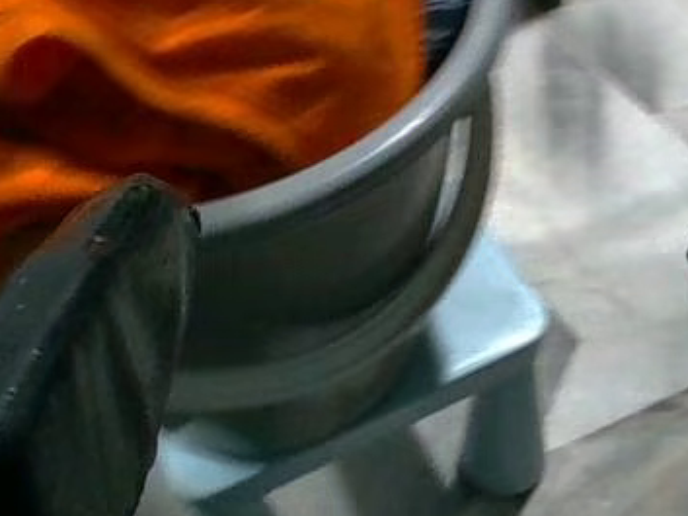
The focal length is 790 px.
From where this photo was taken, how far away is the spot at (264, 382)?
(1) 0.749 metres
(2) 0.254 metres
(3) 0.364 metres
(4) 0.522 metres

(3)

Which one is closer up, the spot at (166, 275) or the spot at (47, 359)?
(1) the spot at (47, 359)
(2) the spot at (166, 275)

(1)

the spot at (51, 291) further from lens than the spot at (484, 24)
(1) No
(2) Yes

(1)

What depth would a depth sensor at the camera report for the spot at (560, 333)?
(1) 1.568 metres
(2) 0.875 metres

(2)

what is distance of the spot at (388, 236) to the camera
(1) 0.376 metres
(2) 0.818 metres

(1)

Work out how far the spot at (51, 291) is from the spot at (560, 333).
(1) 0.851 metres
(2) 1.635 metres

(1)

